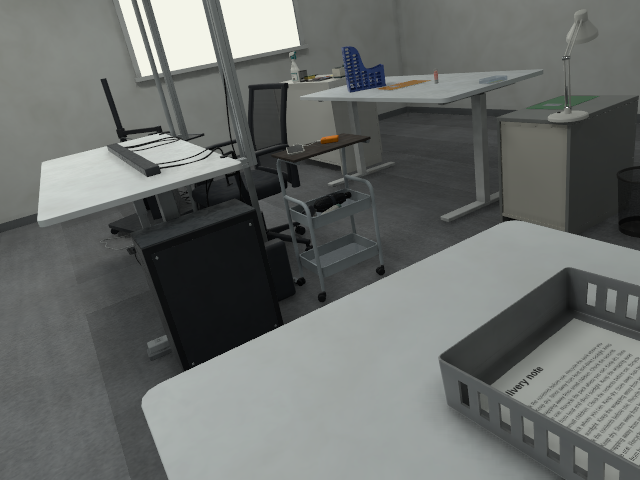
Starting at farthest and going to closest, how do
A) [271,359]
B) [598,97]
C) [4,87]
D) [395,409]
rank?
[4,87] → [598,97] → [271,359] → [395,409]

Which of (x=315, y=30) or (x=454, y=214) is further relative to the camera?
(x=315, y=30)

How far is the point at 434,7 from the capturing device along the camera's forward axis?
5594mm

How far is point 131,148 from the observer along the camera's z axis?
2.81 metres

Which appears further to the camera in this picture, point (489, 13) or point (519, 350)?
point (489, 13)

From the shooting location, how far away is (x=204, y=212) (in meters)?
1.95

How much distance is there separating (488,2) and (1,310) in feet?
16.71

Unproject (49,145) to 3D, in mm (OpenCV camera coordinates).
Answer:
(-2573, -899, 4569)

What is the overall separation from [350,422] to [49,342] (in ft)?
7.68

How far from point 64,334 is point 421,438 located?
2419mm

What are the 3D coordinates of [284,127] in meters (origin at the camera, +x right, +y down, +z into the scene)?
(-0.191, -0.606, 2.586)

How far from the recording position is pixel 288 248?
2.96 metres

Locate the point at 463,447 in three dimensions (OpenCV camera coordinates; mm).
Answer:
(143, 207, 478)

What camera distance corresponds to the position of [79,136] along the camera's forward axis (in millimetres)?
4677

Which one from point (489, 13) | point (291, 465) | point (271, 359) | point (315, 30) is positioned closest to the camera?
point (291, 465)

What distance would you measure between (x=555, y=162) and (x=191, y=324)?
186.0 cm

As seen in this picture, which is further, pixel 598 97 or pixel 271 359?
pixel 598 97

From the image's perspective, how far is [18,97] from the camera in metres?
4.35

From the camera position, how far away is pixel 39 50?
4.34 metres

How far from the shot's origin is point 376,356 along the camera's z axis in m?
0.64

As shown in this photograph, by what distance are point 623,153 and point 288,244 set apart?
1.91 metres

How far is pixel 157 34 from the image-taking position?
2967 mm

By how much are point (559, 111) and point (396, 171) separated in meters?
1.76
